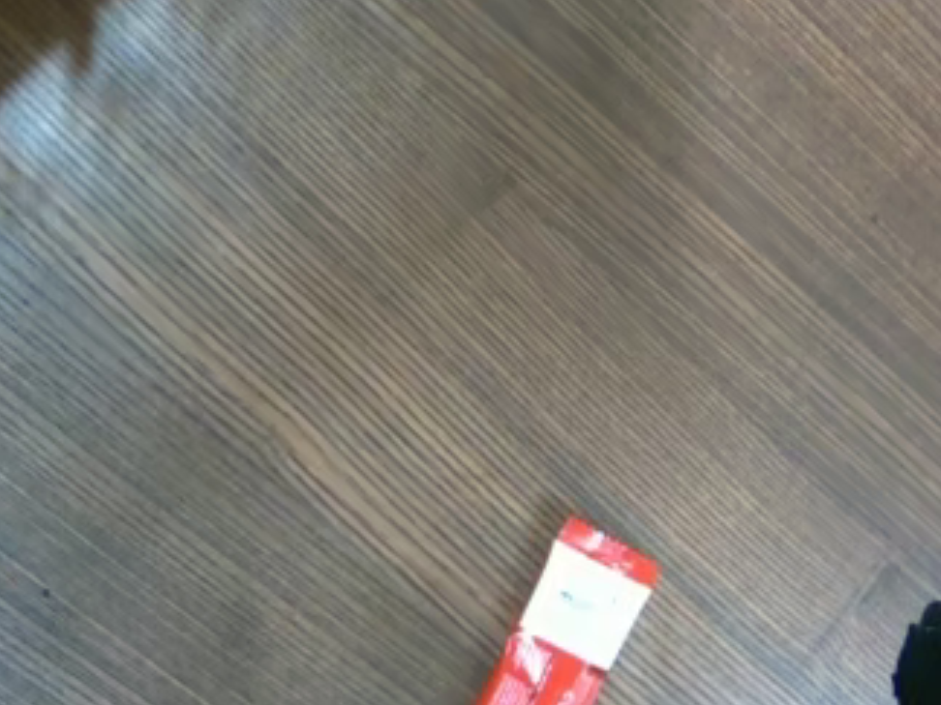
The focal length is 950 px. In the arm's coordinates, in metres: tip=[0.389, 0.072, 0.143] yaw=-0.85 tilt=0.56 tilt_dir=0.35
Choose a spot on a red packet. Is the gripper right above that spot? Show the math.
Red packet: pixel (593, 587)
Going straight down, the gripper lands at: (301, 487)
Offset right in the image ≈ 0.079 m
Offset up in the image ≈ -0.027 m
Image right, in the arm's axes = (cos(yaw), sin(yaw)) = (cos(-0.85), sin(-0.85)) = (0.660, -0.751)
Image up, in the arm's axes = (-sin(yaw), cos(yaw)) = (0.751, 0.660)
Move = offset right × image right + offset up × image up = 0.079 × (0.660, -0.751) + (-0.027) × (0.751, 0.660) = (0.032, -0.077) m
Goal = tip + move = (0.389, 0.072) + (0.032, -0.077) = (0.421, -0.005) m
Length of the move = √(0.032² + (-0.077)²) = 0.083 m
Lined up (within 0.02 m)? 0.083 ≥ 0.02, so no
